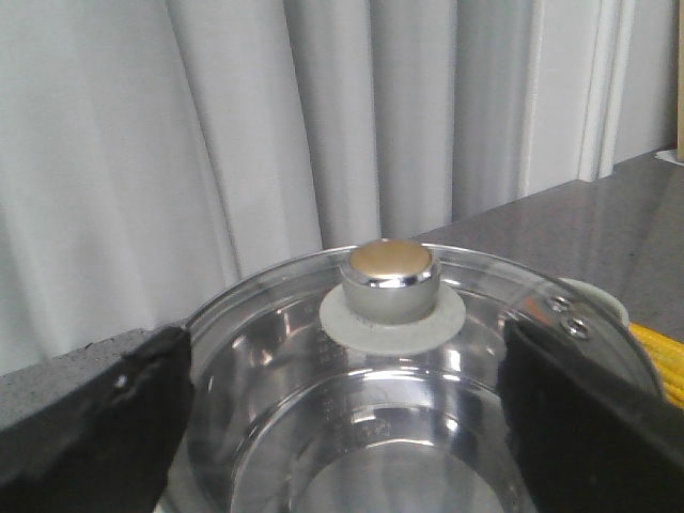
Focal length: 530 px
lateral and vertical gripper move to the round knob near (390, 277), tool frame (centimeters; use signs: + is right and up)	(2.2, -2.2)
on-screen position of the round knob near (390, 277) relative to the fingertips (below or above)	above
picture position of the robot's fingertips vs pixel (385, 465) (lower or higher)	higher
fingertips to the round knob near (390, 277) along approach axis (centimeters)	10.3
